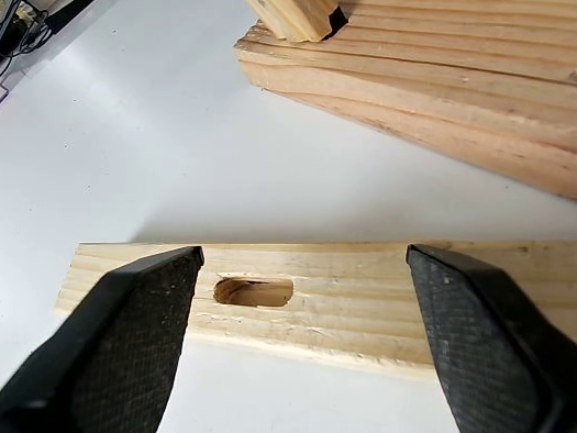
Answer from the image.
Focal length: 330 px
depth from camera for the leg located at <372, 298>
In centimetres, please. About 10.7cm
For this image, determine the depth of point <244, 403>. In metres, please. About 0.111m
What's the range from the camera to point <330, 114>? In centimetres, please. About 18.0cm
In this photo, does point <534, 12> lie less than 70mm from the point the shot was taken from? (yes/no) No
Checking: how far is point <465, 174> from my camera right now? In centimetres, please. About 12.8cm
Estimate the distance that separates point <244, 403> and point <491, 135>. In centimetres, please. About 12.4cm
